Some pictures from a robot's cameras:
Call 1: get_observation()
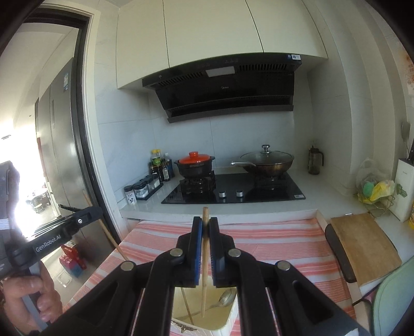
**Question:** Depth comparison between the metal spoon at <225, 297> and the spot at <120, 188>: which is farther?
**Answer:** the spot at <120, 188>

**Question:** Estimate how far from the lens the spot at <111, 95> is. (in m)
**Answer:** 0.745 m

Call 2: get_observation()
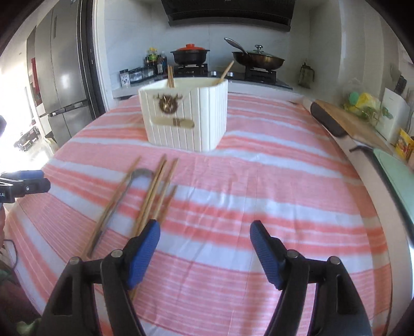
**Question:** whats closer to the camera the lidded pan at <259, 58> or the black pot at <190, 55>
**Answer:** the lidded pan

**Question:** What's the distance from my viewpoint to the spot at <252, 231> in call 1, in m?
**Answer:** 0.601 m

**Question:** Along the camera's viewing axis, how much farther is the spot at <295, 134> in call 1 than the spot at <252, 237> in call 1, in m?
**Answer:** 0.422 m

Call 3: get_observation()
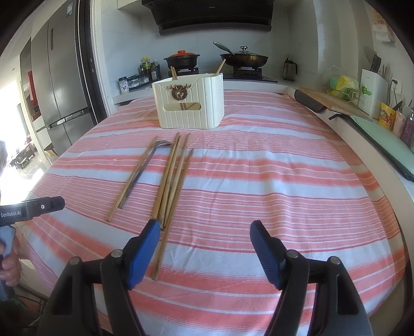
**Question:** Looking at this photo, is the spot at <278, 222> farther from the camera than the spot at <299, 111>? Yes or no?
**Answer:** no

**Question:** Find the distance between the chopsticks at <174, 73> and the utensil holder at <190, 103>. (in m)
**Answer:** 0.176 m

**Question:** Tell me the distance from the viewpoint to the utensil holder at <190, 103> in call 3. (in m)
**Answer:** 0.331 m

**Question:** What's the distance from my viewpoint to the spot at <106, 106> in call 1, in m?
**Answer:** 0.716 m

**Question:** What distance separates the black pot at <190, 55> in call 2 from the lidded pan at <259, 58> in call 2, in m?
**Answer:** 0.399 m

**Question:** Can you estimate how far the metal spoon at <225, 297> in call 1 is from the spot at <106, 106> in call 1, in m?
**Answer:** 1.010 m

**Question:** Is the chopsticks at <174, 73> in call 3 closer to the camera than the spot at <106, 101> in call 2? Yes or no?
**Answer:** yes

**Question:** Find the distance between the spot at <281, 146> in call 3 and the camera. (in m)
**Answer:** 0.286 m

